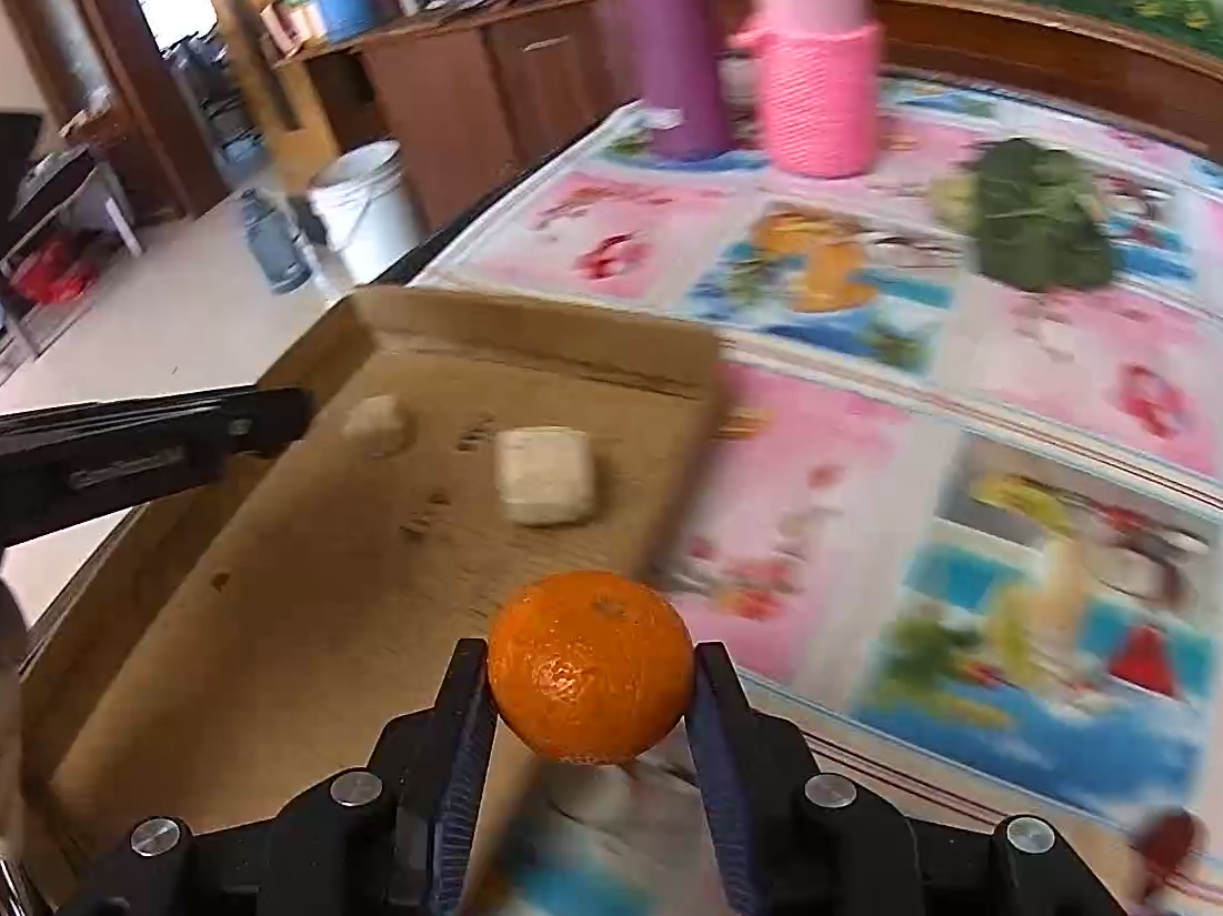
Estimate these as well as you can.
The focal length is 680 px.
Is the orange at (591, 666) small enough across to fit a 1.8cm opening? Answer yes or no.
no
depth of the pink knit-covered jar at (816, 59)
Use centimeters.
Roughly 32.2cm from the viewpoint.
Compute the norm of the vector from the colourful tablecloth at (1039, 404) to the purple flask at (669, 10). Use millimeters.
It's about 322mm.
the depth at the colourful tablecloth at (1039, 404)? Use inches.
Somewhere near 9.4in.
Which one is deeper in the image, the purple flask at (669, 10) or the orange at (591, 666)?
The purple flask is more distant.
